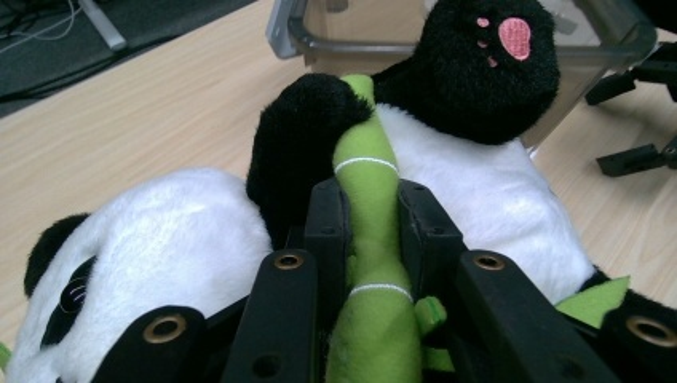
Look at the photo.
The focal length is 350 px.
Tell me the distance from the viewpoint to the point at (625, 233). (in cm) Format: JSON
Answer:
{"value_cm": 28.2}
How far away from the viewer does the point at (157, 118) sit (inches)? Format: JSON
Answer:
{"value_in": 14.4}
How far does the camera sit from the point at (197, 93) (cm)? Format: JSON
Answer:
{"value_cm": 38.9}
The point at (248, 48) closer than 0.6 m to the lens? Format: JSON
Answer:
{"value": true}
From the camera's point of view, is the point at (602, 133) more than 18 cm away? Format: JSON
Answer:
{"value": true}
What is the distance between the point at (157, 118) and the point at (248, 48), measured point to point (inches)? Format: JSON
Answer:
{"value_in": 5.7}
